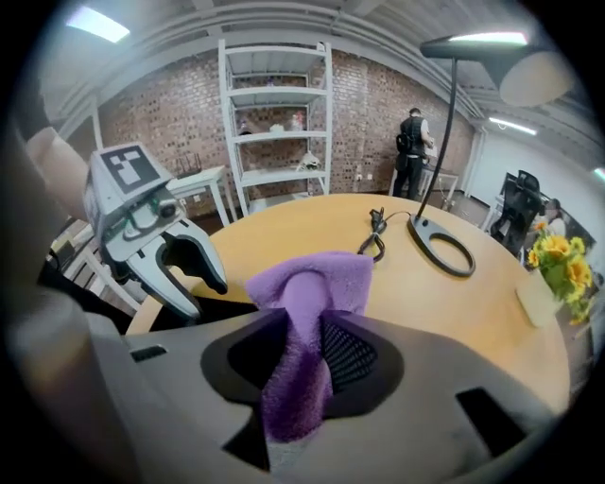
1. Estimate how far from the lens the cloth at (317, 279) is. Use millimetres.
103
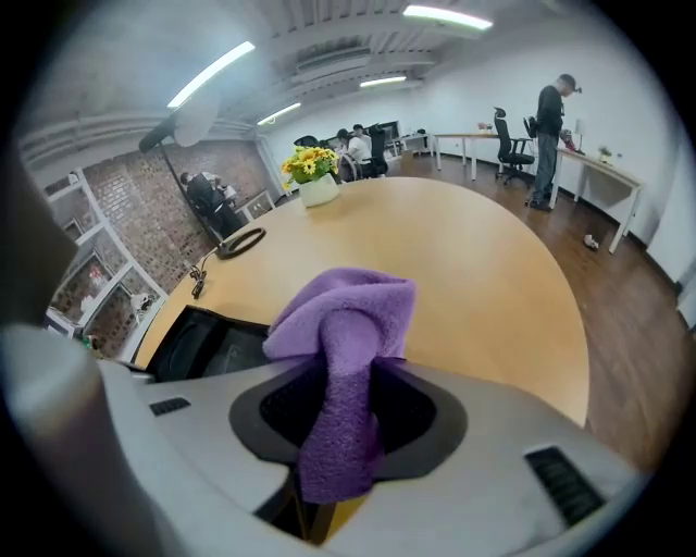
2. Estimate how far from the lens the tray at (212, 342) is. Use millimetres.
166
